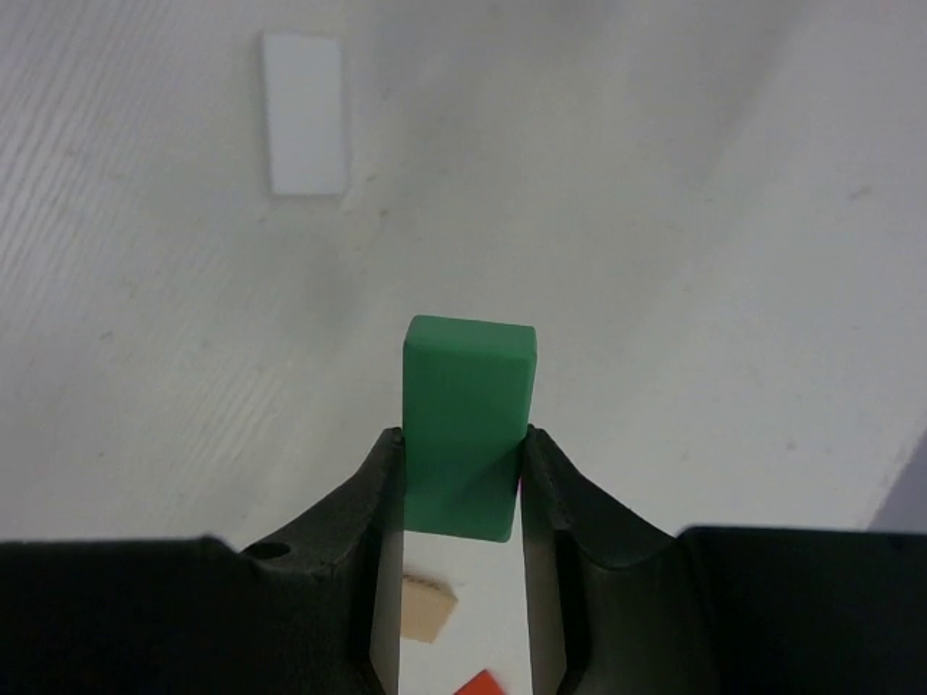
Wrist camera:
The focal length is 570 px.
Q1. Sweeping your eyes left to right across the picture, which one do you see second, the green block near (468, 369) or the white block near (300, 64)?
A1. The green block.

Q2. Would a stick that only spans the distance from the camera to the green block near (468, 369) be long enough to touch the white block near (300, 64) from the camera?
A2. No.

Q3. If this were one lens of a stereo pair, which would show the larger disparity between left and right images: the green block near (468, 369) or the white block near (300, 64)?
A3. The green block.

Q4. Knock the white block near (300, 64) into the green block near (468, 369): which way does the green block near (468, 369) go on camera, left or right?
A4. Right.

